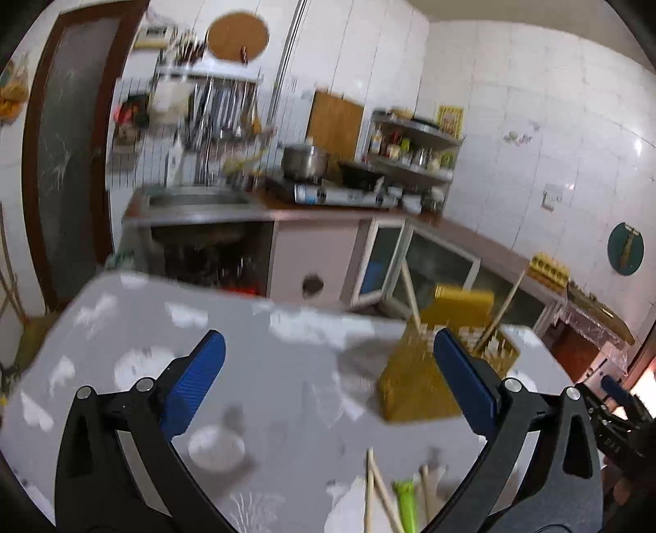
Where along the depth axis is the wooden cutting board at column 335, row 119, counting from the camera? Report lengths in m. ~1.552 m.
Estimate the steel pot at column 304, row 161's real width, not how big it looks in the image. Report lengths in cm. ~23.2 cm.
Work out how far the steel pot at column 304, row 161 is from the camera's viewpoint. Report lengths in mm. ~1186 mm.
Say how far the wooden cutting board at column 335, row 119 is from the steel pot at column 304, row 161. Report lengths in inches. ~24.8 in.
